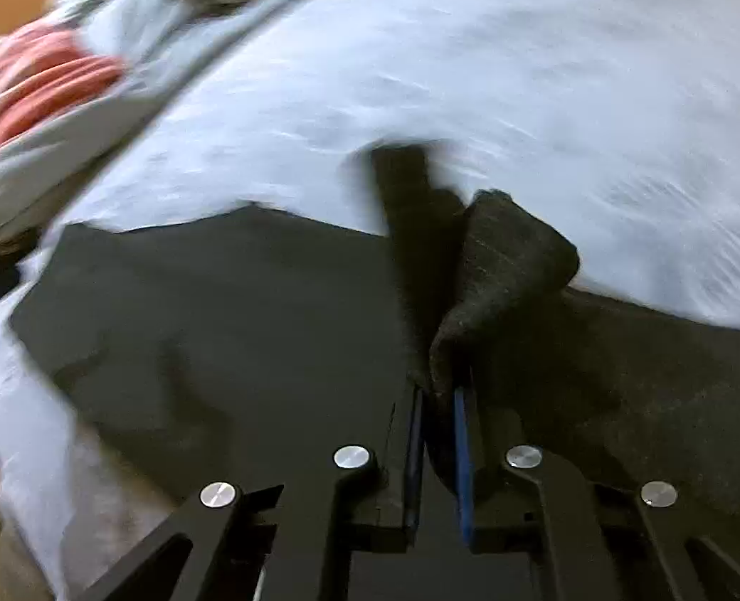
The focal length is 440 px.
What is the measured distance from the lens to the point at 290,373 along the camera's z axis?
240 millimetres

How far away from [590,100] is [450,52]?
0.691 ft

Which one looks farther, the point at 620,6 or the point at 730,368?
the point at 620,6

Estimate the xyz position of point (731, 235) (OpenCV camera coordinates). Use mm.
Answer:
(201, -32, 183)

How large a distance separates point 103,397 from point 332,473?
0.295 metres

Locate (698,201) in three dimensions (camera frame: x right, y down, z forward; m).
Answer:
(0.197, -0.057, 0.206)

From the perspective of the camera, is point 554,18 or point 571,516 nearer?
point 571,516

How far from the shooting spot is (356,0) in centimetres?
81.1

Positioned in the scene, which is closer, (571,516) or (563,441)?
(571,516)

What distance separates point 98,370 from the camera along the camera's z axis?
1.015 ft

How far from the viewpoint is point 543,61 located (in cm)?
36.9

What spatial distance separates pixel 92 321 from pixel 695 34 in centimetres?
69.9

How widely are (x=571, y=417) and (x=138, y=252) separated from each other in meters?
0.396

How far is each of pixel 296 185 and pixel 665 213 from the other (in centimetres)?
28.6

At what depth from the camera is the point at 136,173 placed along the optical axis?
22.25 inches

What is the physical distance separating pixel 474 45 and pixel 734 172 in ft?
1.119

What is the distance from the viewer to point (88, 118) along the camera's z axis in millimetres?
635

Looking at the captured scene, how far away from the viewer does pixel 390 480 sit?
0.255 ft

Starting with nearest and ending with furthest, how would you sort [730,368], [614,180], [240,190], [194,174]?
[730,368] < [614,180] < [240,190] < [194,174]

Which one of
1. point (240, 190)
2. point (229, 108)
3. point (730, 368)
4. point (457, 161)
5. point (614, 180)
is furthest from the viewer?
point (229, 108)

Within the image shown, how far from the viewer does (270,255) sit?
0.312m

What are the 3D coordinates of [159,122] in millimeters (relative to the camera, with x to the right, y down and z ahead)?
(-403, -311, 698)

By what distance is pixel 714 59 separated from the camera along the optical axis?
0.286 m
